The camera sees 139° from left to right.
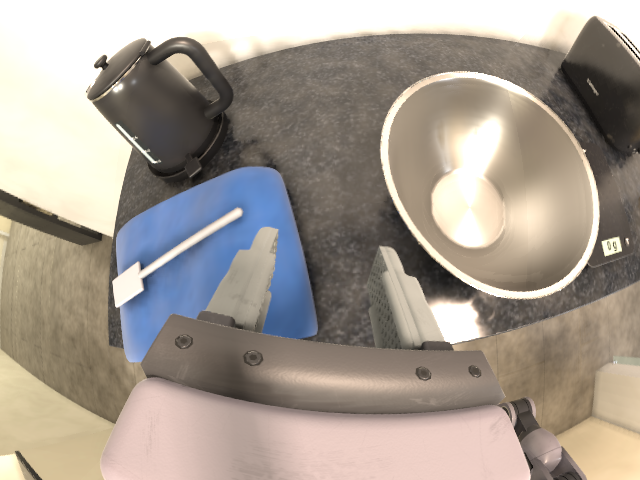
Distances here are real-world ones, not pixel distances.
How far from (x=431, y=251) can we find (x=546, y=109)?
0.25 m

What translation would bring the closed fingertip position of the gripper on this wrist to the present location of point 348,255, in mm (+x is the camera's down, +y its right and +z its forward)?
(9, 33, 179)

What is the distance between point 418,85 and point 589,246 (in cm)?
25.1

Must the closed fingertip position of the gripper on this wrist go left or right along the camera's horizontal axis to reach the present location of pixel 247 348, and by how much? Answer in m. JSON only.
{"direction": "left", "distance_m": 0.020}

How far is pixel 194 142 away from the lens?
14.70 inches

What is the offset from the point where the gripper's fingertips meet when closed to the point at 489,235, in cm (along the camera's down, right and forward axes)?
(-1.7, 22.3, 15.1)

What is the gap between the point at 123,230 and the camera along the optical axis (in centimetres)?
35.0

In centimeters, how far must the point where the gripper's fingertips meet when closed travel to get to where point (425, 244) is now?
9.4

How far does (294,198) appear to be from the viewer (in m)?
0.37

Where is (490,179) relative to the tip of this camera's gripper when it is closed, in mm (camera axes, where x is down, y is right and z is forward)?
(-98, 242, 166)

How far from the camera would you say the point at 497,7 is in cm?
32.7

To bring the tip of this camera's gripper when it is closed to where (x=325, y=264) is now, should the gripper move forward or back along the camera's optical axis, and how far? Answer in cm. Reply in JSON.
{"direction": "forward", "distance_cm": 18.1}

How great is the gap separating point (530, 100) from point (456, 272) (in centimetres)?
24.9

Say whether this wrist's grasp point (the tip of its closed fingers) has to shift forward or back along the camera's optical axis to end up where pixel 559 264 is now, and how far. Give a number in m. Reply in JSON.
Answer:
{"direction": "forward", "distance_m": 0.042}

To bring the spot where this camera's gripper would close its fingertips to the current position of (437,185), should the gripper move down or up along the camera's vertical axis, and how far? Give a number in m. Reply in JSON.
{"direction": "up", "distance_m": 0.085}

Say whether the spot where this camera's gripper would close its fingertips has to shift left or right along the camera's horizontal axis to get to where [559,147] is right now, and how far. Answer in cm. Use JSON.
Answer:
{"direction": "right", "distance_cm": 29.4}

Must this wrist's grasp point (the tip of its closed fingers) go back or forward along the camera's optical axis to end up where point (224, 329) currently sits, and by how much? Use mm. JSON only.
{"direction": "back", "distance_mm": 91}

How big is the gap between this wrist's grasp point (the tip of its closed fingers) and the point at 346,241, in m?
0.19

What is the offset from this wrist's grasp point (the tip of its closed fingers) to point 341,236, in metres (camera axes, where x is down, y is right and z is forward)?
(-0.015, 0.025, 0.187)

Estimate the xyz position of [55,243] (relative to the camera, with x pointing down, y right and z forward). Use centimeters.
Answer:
(3.6, -275.1, 176.8)
